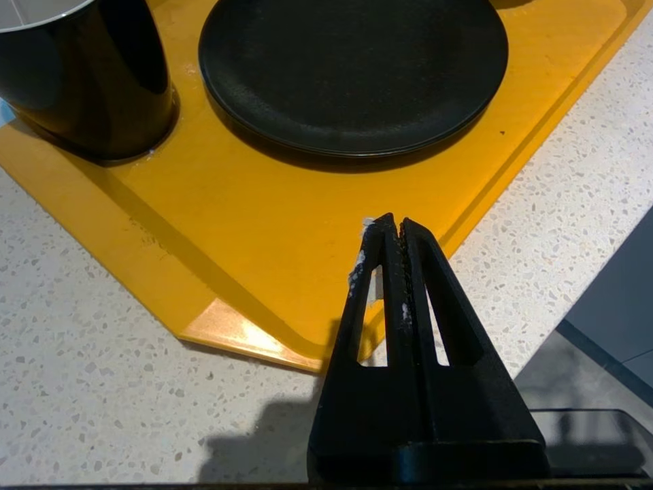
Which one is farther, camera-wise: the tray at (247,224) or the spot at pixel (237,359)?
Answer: The tray at (247,224)
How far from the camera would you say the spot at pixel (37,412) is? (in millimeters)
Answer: Approximately 218 millimeters
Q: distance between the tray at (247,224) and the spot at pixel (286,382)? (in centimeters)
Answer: Approximately 9.2 centimeters
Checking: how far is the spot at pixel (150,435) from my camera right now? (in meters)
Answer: Approximately 0.209 meters
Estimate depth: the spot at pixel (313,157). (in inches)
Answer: Approximately 10.9 inches
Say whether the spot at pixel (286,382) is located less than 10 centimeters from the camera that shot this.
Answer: No
